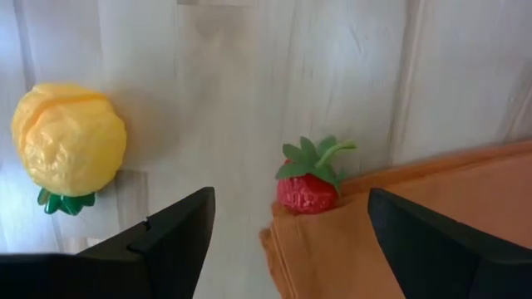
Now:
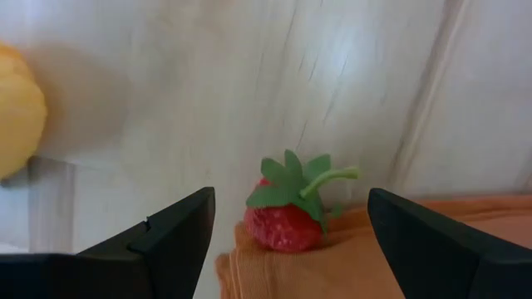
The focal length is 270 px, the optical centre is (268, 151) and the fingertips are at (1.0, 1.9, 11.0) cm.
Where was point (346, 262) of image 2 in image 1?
[361, 219]
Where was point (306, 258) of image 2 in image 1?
[328, 217]
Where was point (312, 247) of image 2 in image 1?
[331, 207]
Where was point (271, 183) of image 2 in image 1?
[292, 161]
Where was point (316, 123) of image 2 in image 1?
[321, 114]
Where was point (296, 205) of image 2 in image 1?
[313, 174]
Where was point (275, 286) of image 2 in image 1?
[308, 242]
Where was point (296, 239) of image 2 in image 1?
[316, 201]
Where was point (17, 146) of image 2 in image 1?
[108, 163]
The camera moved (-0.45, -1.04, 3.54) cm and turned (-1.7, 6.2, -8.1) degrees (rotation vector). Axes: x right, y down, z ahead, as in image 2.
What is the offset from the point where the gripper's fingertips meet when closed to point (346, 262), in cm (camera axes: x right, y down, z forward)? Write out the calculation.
Match in image 1: (361, 219)
Lens distortion: small
Without the rotation = (361, 219) rotated by (1.7, -6.2, 8.1) degrees = (319, 219)
Shift in y = 219 - 262 = -43 px
Pixels from centre = 219 - 151 = 68 px
Depth = (focal length × move down - pixels from centre × move ahead) / shift = (270 × (-1.04) - 68 × 3.54) / (-43) = (-280.8 - 240.72) / (-43) = -521.52 / (-43) = 12.1 cm
Right of the camera = (x - centre x) × depth / focal length = (346 - 268) × 12.1 / 270 = 3.5 cm
Down from the camera = (y - centre y) × depth / focal length = (262 - 151) × 12.1 / 270 = 5.0 cm
Offset = (right, down, depth) - fingertips = (3.5, 5.0, 12.1) - (1.0, 1.9, 11.0) = (2.5, 3.1, 1.1) cm
Would the fingertips close on that exact spot? no
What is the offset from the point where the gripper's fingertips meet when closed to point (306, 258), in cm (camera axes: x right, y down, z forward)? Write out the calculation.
Match in image 1: (328, 217)
Lens distortion: small
Without the rotation = (328, 217) rotated by (1.7, -6.2, 8.1) degrees = (289, 213)
Shift in y = 213 - 258 = -45 px
Pixels from centre = 213 - 151 = 62 px
Depth = (focal length × move down - pixels from centre × move ahead) / shift = (270 × (-1.04) - 62 × 3.54) / (-45) = (-280.8 - 219.48) / (-45) = -500.28 / (-45) = 11.1 cm
Right of the camera = (x - centre x) × depth / focal length = (306 - 268) × 11.1 / 270 = 1.6 cm
Down from the camera = (y - centre y) × depth / focal length = (258 - 151) × 11.1 / 270 = 4.4 cm
Offset = (right, down, depth) - fingertips = (1.6, 4.4, 11.1) - (1.0, 1.9, 11.0) = (0.6, 2.5, 0.1) cm
Would the fingertips close on that exact spot? no
